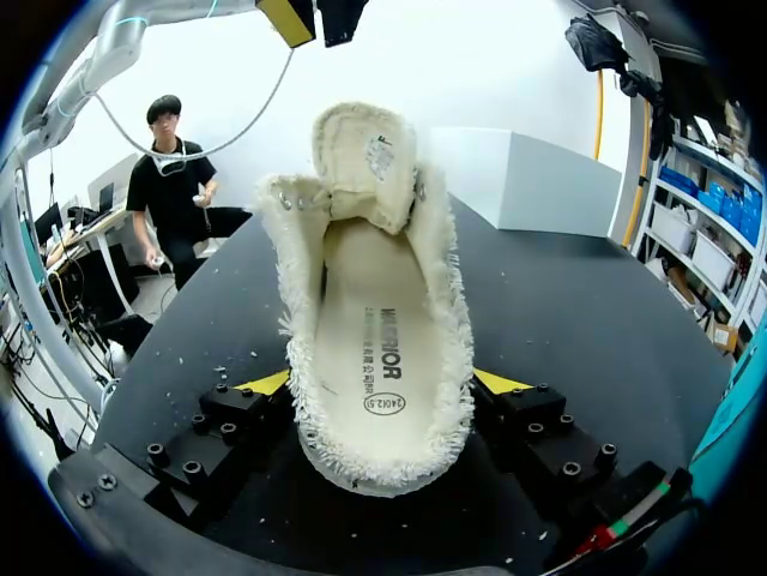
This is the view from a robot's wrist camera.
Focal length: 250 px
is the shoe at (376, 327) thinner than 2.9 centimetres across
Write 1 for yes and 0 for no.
0
